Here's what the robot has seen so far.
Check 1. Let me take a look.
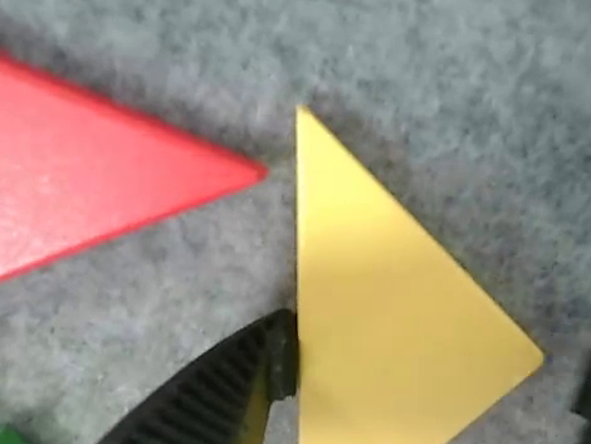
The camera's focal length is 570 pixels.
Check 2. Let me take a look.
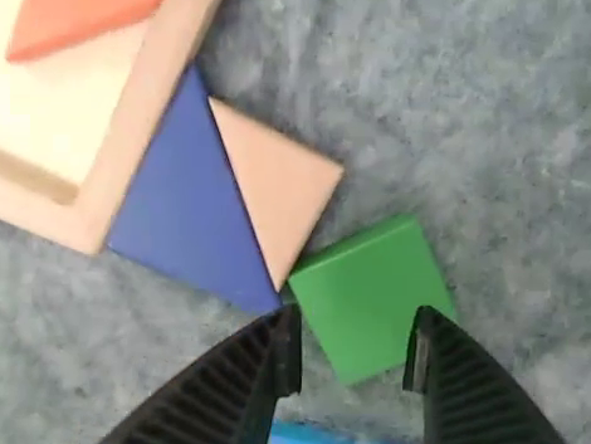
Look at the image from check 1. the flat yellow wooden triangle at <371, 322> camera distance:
11.2 centimeters
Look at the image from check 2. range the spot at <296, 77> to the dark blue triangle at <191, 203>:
3.9 centimeters
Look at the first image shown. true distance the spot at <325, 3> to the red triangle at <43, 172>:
5.9 centimeters
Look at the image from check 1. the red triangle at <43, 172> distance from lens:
10.6 centimeters
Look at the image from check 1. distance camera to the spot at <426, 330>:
11.2 centimeters
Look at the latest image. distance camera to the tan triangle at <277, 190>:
13.6 centimeters
